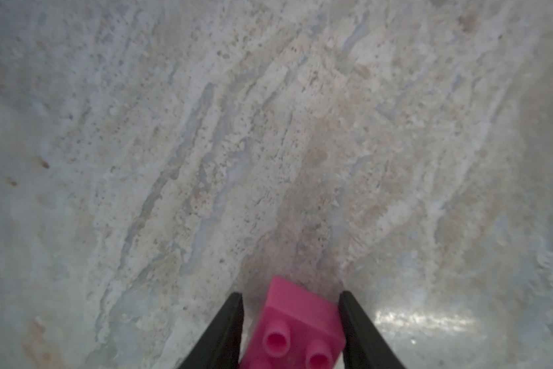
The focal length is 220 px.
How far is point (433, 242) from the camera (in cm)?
9.1
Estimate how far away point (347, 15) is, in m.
0.09
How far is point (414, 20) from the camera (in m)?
0.09
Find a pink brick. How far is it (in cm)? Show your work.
Position in the image: (297, 336)
Edges: (258, 322), (340, 353)
Span in pixels = √((340 − 258)² + (353 − 322)²) = 88 px
True span ≈ 3.0 cm
Distance from the camera = focal length × true span / span in pixels = 220 × 3.0 / 88 = 7.5 cm
